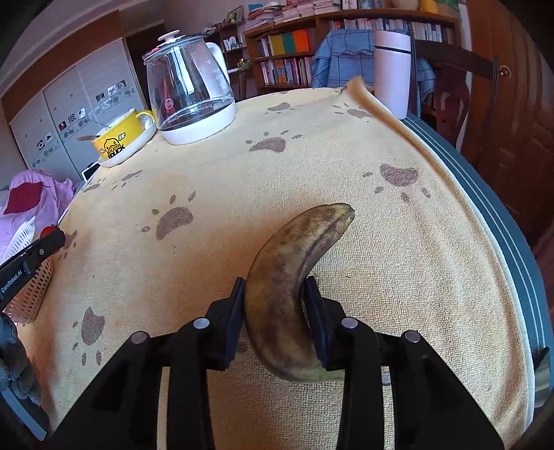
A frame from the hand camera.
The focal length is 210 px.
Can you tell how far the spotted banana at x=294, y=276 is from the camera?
The spotted banana at x=294, y=276 sits about 4.2 in away.
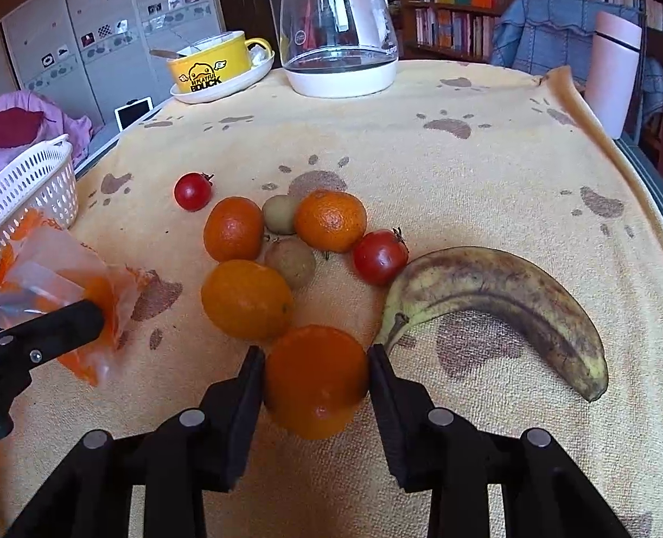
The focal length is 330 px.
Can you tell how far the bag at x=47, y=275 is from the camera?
The bag at x=47, y=275 sits about 4.3 in away.
